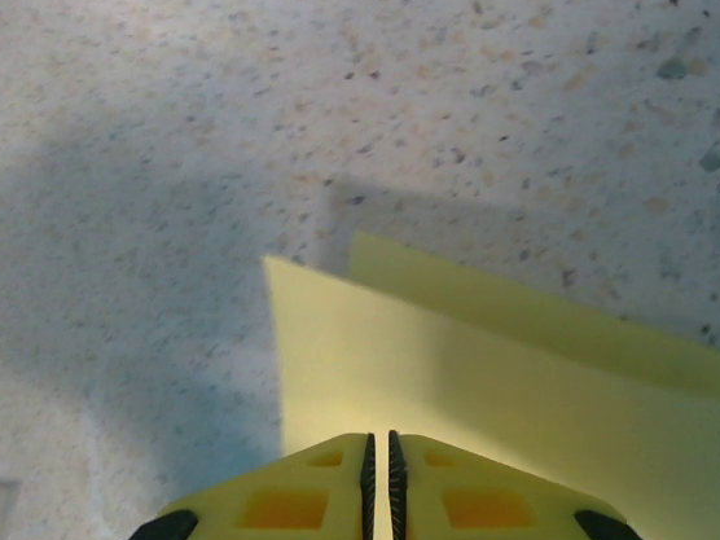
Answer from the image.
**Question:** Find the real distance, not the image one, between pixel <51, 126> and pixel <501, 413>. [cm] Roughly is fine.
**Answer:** 26 cm

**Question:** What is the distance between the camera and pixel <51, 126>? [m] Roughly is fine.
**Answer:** 0.26 m

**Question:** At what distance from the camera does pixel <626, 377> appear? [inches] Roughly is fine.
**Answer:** 4 in

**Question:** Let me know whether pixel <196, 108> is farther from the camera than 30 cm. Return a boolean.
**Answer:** false

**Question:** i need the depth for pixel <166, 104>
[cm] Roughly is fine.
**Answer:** 19 cm

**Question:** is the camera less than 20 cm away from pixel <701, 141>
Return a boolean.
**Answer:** true

